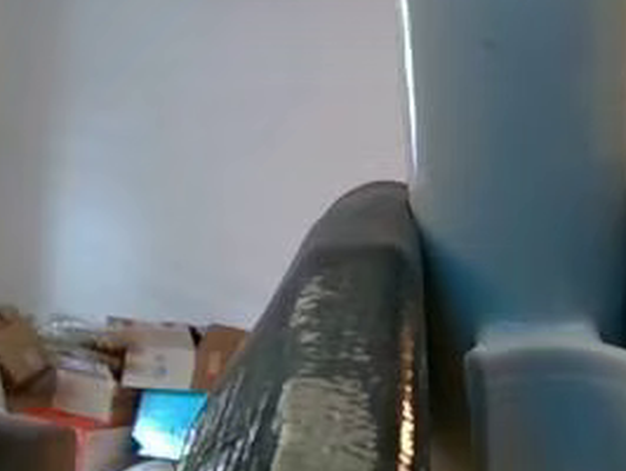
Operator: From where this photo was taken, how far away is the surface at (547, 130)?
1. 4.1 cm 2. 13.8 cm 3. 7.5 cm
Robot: 3. 7.5 cm
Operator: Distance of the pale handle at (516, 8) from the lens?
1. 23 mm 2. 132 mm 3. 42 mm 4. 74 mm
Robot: 4. 74 mm
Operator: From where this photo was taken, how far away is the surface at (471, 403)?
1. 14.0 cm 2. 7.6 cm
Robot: 2. 7.6 cm
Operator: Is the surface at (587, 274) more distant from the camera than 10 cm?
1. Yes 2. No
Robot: 2. No
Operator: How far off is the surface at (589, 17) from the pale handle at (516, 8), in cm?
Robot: 0.6 cm
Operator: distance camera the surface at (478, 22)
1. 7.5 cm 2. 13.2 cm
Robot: 1. 7.5 cm
